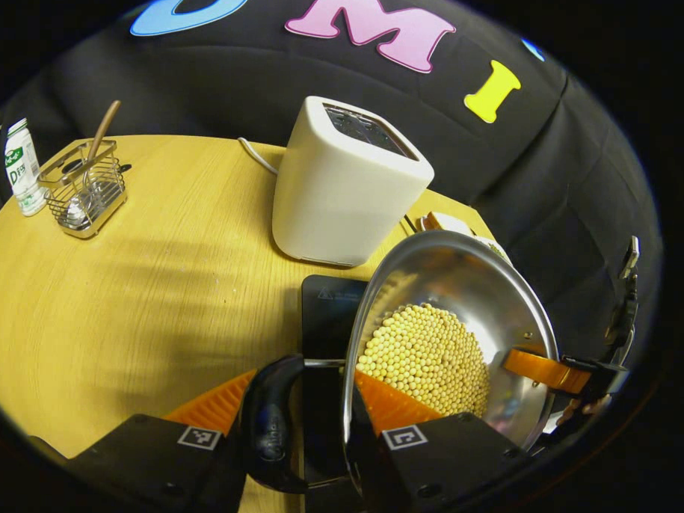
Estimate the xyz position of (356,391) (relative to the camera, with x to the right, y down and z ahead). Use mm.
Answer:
(9, 72, 98)

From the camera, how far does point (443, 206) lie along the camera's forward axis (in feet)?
1.906

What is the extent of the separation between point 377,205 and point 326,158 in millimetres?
70

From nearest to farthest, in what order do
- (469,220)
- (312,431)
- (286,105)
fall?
(312,431)
(286,105)
(469,220)

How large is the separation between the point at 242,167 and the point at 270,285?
0.853 ft

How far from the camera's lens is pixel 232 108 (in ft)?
1.402

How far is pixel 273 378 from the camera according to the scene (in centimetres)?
10.4

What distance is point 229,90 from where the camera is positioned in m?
0.380

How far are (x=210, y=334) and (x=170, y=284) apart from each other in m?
0.074

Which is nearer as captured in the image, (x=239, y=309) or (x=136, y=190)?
(x=239, y=309)

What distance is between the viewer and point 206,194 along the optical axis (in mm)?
298

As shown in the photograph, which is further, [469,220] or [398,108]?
[469,220]

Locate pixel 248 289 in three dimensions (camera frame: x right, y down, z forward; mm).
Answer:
(-97, 38, 238)

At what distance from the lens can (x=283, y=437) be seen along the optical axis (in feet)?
0.229

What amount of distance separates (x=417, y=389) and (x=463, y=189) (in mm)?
867

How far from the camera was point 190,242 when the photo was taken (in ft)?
0.788

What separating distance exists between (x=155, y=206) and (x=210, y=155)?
0.179 meters

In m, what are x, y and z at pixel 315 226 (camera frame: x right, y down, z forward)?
(-0.026, -0.033, 0.239)

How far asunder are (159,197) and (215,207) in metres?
0.090

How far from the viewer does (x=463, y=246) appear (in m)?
0.219

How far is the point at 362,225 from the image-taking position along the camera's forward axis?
24.2cm

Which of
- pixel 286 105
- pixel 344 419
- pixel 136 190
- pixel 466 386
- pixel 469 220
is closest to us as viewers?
pixel 344 419

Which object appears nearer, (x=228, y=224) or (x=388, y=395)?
(x=388, y=395)
